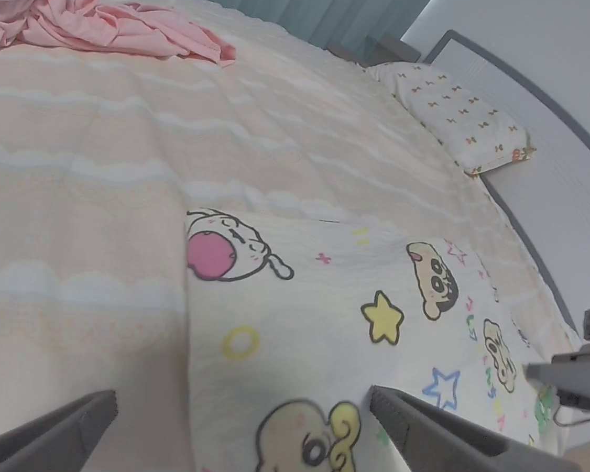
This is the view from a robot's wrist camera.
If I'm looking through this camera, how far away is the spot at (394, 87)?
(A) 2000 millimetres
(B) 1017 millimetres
B

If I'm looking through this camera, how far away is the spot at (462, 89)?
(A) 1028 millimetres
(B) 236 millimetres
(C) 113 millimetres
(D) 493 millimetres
A

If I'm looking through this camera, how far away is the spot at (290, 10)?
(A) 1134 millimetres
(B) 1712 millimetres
A

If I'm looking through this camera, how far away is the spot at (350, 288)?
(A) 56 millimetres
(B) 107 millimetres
B

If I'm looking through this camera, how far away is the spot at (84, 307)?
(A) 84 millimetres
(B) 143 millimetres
A

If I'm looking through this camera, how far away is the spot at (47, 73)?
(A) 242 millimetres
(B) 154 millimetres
B

